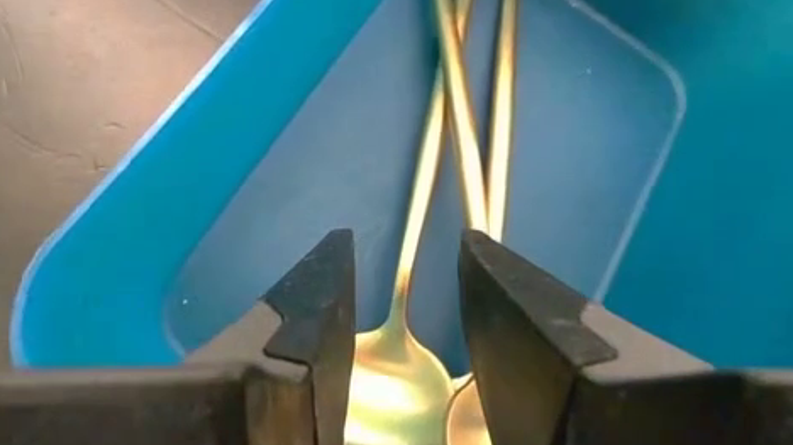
- What lateral offset separates the blue tray at x=705, y=126 from the gripper's fingertips?
(A) right by 0.106 meters
(B) left by 0.106 meters
- A
- From the fingertips, how would one move along the gripper's axes to arrive at the gold spoon at x=400, y=379?
(A) left by 0.000 meters, up by 0.042 meters and forward by 0.013 meters
(B) left by 0.000 meters, down by 0.042 meters and forward by 0.013 meters
- B
- If the hand keeps moving straight where it points, how far until the fingertips are level with the blue tray at x=705, y=126?
(A) 0.081 meters
(B) 0.037 meters
- A
- vertical offset, wrist-cam image, gripper line to the blue tray at x=705, y=126
- up by 0.004 meters
